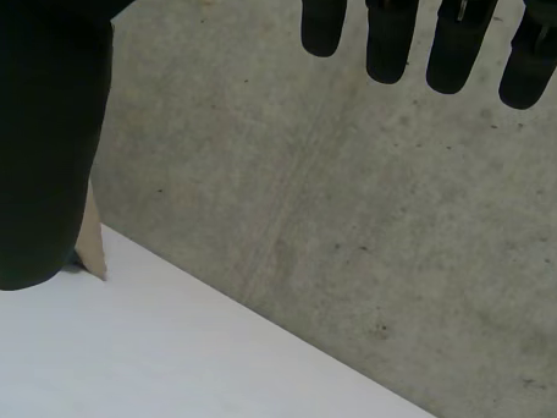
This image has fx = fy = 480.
- How far into the scene is the point at (238,369), counting from the camera in mm? Use a full sentence.
- Seen from the camera, the point at (238,369) lies at a depth of 554 mm.
- The point at (494,77) and the point at (282,203): which one is nearer to the camera? Use a full sentence.
- Between the point at (494,77) and the point at (282,203), the one closer to the camera is the point at (494,77).
- Which is at less depth: the point at (360,20) or the point at (155,241)? Use a full sentence.
- Of the two, the point at (360,20) and the point at (155,241), the one nearest the camera is the point at (360,20).
- Roughly how far is the point at (155,241) from the point at (238,369) in the actual scene in mm? Use a full sentence.
- A string stretched from the point at (155,241) to the point at (238,369) would measure 335 mm.
- Please determine how far apart the point at (282,203) and the point at (359,110) are. I need it in mm. Use a full sentence.
- A string stretched from the point at (282,203) to the point at (359,110) would measure 176 mm.
